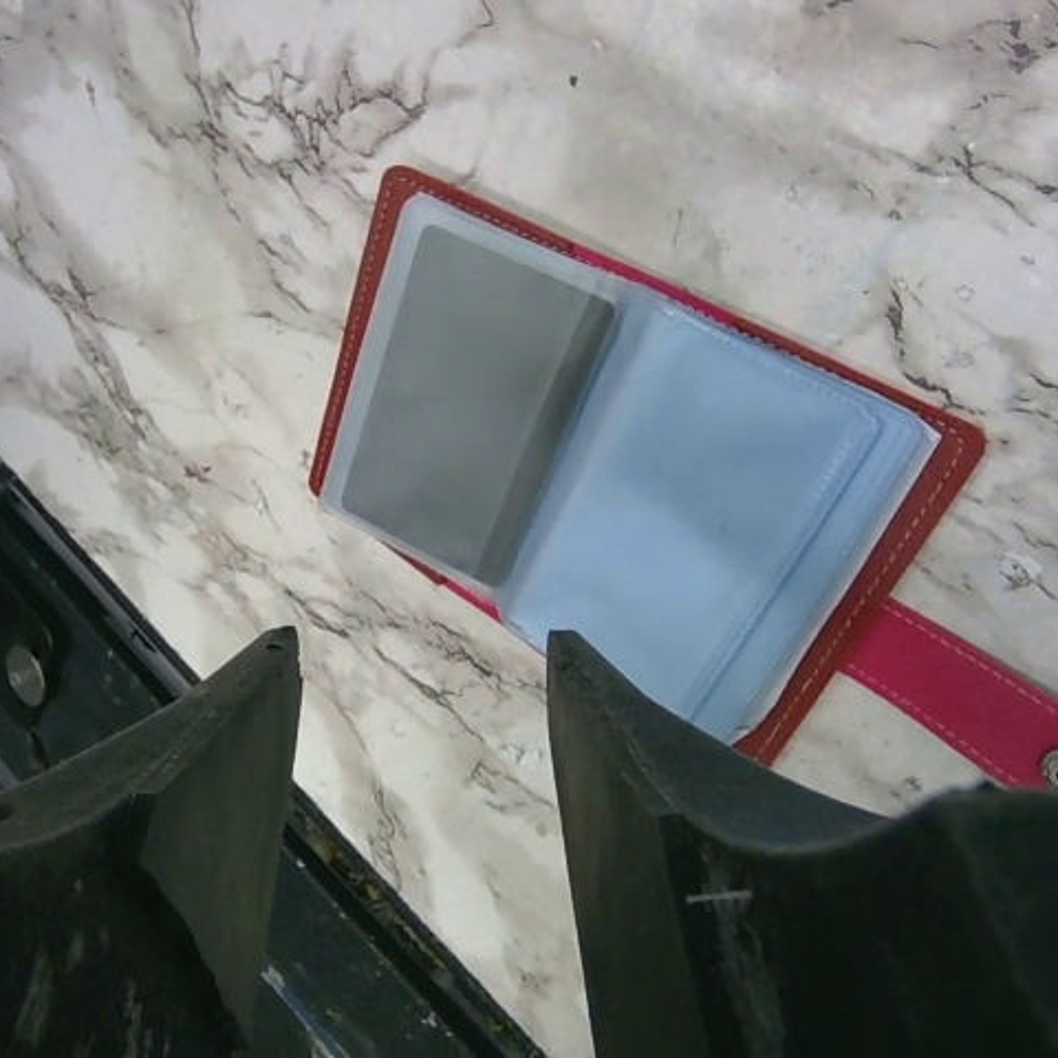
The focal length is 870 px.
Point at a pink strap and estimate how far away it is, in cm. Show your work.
Location: (1017, 732)
Edges: (970, 757), (1021, 677)
Size in the image = sqrt((1021 - 970)^2 + (757 - 677)^2) = 95 px
Actual size ≈ 2.1 cm
Depth = focal length * actual size / size in the image = 870 * 2.1 / 95 = 19.2 cm
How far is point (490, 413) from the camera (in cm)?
22.8
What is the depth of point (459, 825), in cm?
28.2
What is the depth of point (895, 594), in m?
0.192
